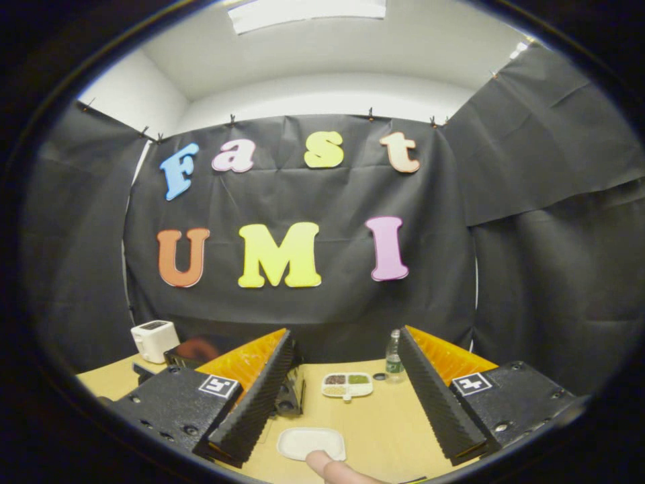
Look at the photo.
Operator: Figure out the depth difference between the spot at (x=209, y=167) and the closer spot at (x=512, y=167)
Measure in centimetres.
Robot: Around 38.8 centimeters.
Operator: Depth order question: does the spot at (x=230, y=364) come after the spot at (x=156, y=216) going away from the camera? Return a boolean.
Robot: False
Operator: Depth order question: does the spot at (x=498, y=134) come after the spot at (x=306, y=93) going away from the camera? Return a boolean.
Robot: False
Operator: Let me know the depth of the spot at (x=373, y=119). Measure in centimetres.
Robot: Around 107.7 centimeters.
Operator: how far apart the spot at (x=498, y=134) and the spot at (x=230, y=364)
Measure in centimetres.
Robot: Around 113.8 centimeters.
